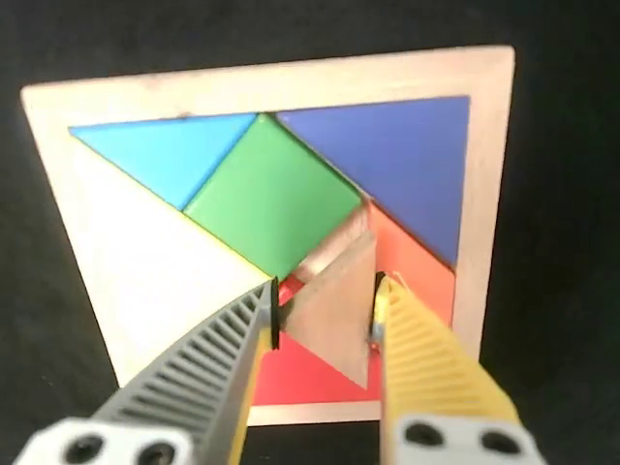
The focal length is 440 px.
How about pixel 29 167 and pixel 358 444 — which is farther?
pixel 358 444

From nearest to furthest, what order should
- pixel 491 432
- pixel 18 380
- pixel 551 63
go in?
pixel 491 432
pixel 551 63
pixel 18 380

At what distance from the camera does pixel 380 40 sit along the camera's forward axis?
0.11m

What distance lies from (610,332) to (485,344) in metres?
0.04

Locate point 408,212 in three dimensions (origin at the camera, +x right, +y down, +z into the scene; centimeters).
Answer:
(3.1, -0.4, 12.7)

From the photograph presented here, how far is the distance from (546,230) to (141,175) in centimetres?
11.8

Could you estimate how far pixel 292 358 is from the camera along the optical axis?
148mm

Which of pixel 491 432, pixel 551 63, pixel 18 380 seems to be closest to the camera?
pixel 491 432

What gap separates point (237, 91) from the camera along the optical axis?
11.3 centimetres

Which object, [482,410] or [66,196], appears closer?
[482,410]

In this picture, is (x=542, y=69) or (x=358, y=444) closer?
(x=542, y=69)

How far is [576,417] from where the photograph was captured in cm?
16.4

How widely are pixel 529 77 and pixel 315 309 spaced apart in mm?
81

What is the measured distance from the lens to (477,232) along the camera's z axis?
129 millimetres

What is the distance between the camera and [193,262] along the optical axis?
134 millimetres

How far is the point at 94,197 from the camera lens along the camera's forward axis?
12.6 cm

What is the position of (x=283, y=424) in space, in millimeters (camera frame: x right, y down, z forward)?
(-6, 74, 165)

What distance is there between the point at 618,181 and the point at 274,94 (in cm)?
9.8

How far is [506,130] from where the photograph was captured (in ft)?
0.39

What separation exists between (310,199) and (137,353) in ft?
0.27

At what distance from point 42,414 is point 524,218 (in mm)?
180

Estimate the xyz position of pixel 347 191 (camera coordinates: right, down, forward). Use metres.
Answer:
(0.013, -0.010, 0.123)

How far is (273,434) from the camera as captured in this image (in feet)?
0.55
